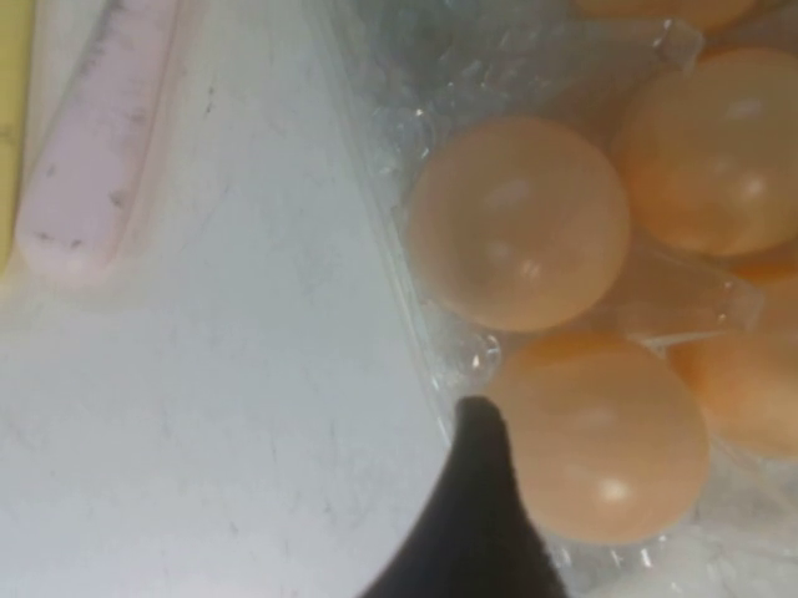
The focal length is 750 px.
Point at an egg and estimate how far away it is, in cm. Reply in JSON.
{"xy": [605, 436], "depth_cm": 14.2}
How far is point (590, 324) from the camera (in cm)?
16.4
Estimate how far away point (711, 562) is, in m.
0.21
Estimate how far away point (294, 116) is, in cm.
17.9
